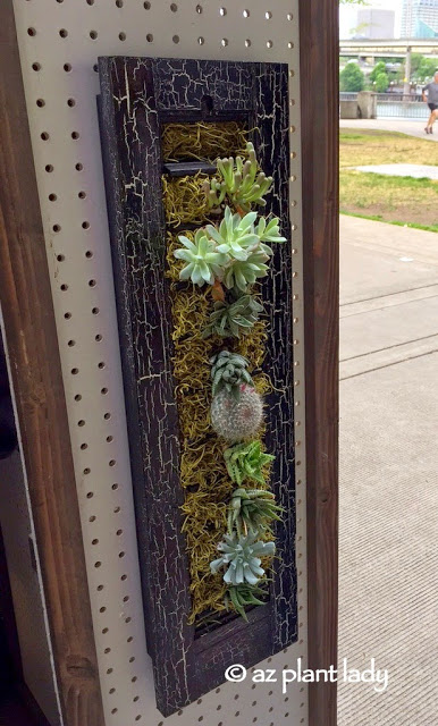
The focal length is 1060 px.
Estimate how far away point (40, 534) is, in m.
0.906
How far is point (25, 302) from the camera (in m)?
0.855
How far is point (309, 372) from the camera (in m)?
1.080
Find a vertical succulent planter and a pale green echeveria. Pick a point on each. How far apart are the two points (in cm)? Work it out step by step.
Vertical succulent planter: pixel (186, 353), depth ≈ 93.2 cm
Pale green echeveria: pixel (242, 558), depth ≈ 98.2 cm
Difference in the image plane ≈ 19.7 cm
Depth difference = 98.2 − 93.2 = 5.0 cm
Straight-line distance = √(difference in the image plane² + depth difference²) = √(19.7² + 5.0²) = 20.3 cm
